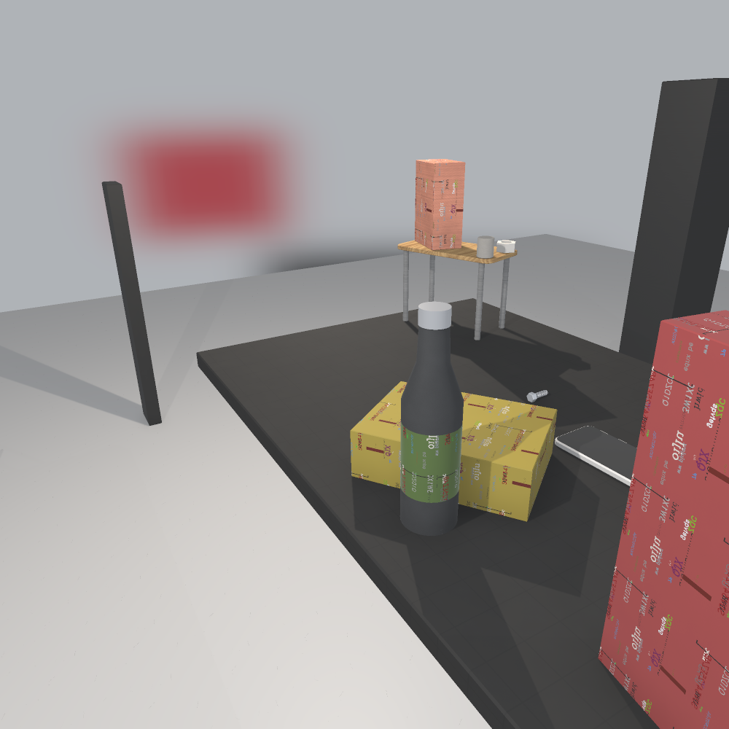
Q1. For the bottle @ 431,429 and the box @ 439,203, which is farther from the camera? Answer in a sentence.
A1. In this photo, of the bottle @ 431,429 and the box @ 439,203, the more distant one is the box.

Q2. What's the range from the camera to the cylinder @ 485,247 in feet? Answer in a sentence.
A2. The distance between the lens and the cylinder @ 485,247 is 3.4 feet.

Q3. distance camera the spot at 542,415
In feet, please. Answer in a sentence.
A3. Along the camera's viewing axis, the spot at 542,415 is 2.3 feet out.

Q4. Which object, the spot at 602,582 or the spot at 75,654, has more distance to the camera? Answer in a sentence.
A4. Of the spot at 602,582 and the spot at 75,654, the one farther from the camera is the spot at 75,654.

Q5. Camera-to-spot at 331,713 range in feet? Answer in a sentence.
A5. The range from the camera to the spot at 331,713 is 4.4 feet.

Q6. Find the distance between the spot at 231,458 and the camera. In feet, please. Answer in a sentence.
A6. The z-distance from the camera to the spot at 231,458 is 7.7 feet.

